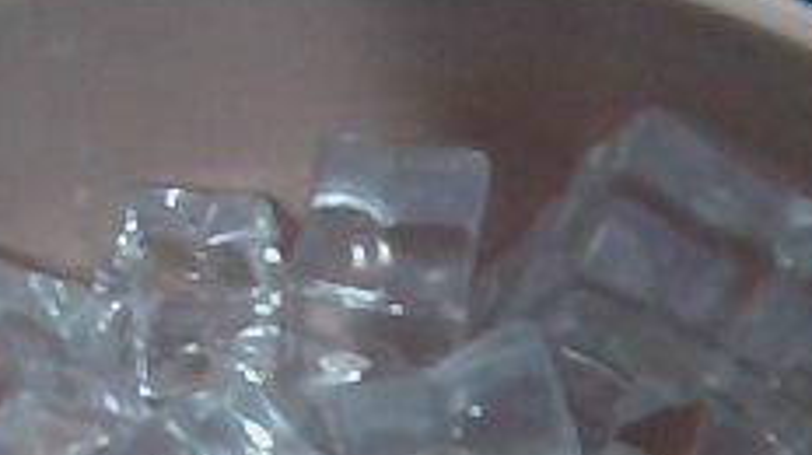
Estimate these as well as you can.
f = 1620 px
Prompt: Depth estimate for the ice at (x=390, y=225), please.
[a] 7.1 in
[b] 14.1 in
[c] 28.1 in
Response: [a]

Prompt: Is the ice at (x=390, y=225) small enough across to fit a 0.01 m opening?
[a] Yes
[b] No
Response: [b]

